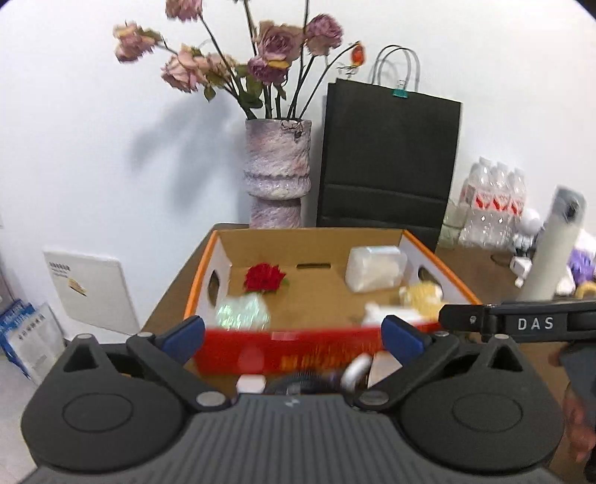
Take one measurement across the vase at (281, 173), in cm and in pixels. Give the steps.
Actual size ~ 11.8 cm
Opposite edges: (244, 173), (308, 174)
Size in the image = sqrt((308 - 244)**2 + (174 - 173)**2) = 64 px
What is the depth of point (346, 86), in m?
0.423
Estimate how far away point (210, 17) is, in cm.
43.5
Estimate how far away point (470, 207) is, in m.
0.554
